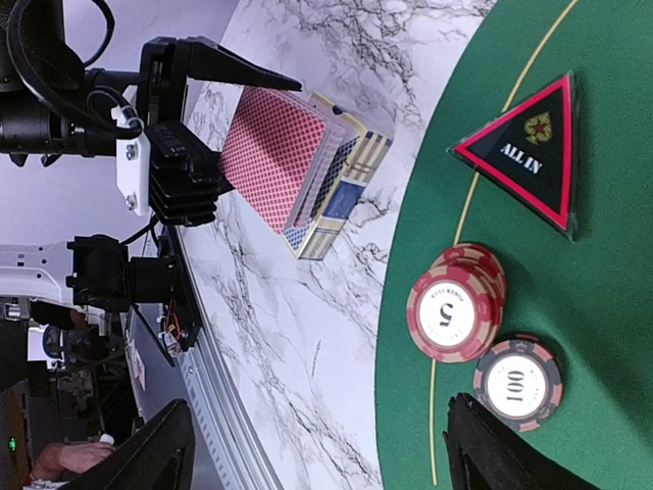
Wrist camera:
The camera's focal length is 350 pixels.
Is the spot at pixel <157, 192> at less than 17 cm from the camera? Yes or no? yes
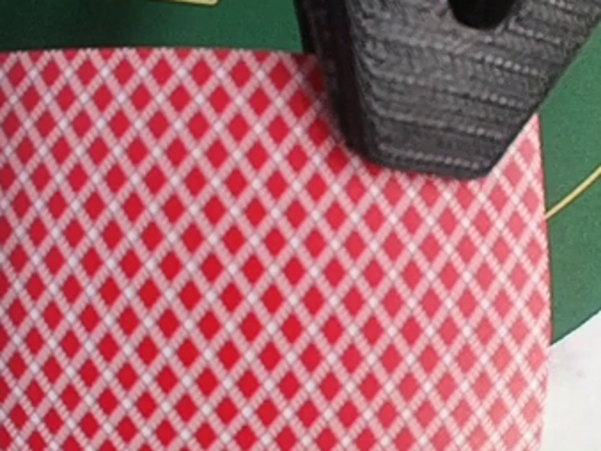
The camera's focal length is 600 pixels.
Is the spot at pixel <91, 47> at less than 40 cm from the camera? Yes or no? yes
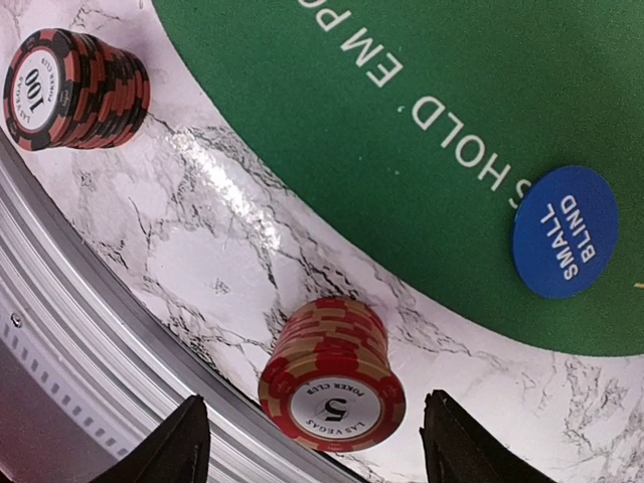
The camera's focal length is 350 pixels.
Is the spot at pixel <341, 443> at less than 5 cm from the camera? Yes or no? no
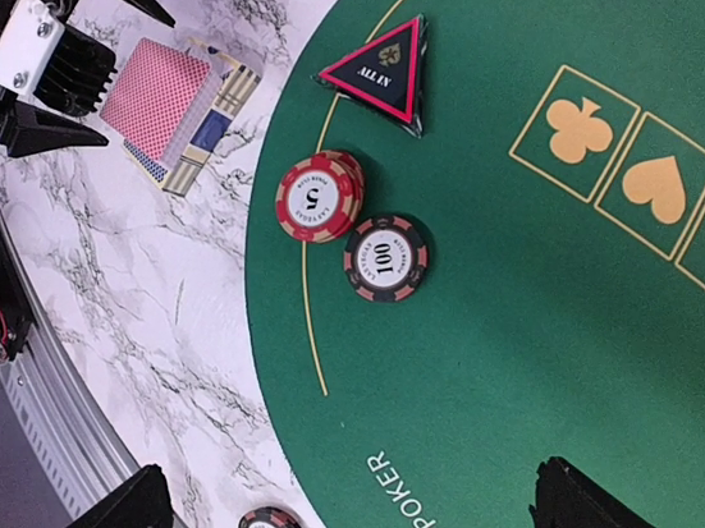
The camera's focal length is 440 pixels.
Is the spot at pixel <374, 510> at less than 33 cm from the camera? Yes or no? yes
